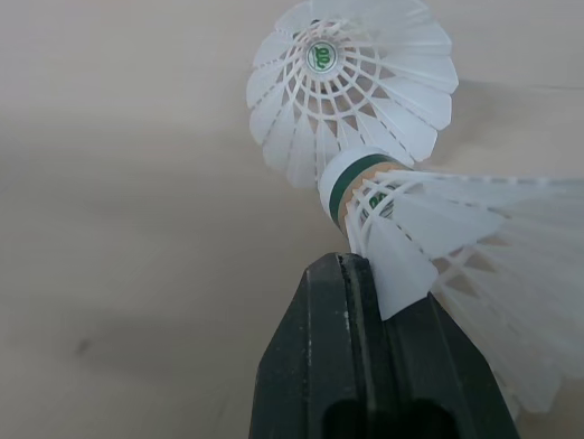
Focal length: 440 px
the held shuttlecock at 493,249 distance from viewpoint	8.3 cm.
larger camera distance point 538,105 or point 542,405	Point 538,105.
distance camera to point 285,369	6.1 cm.
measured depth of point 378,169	11.5 cm.
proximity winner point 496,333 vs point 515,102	Point 496,333.
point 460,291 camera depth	9.2 cm.
